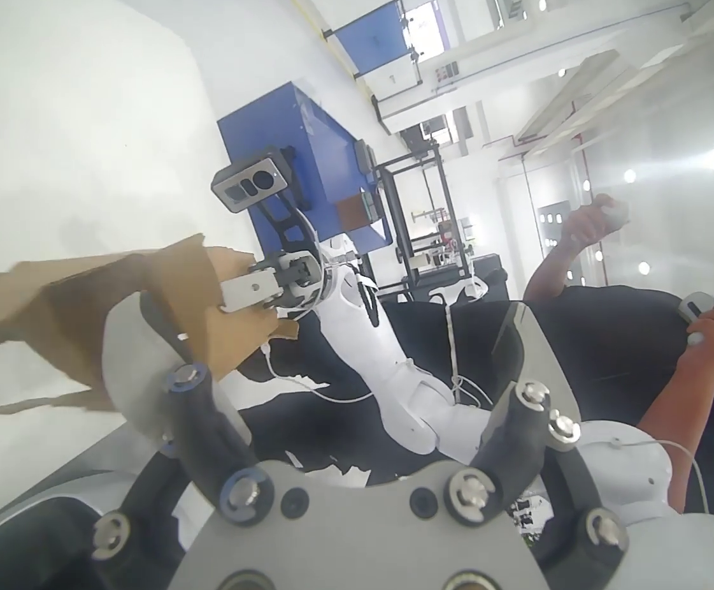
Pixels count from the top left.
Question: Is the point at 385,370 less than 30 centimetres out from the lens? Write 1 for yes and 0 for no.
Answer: 0

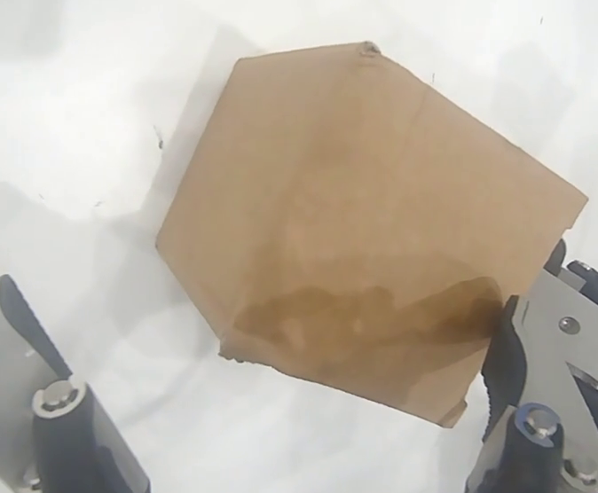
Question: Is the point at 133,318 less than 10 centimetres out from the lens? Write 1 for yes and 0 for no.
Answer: 0

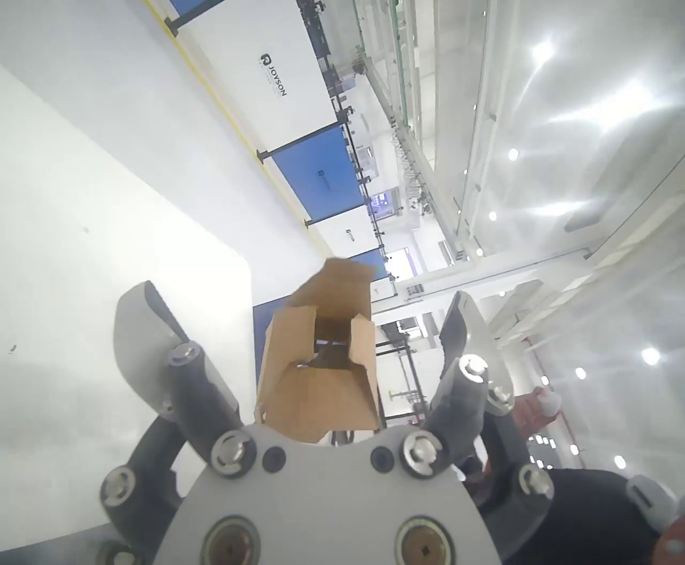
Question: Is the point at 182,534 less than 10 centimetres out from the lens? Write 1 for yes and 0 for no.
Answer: 1

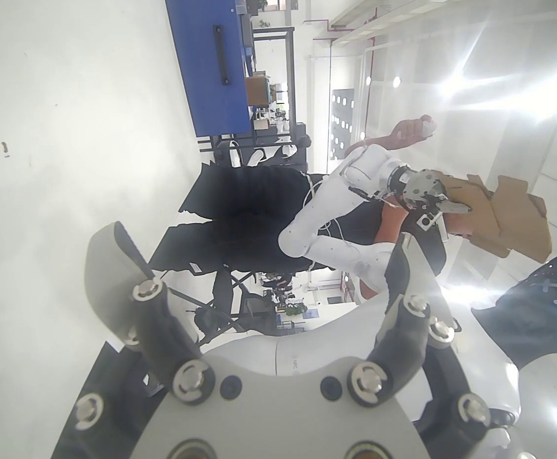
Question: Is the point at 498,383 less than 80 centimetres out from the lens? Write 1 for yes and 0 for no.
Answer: 1

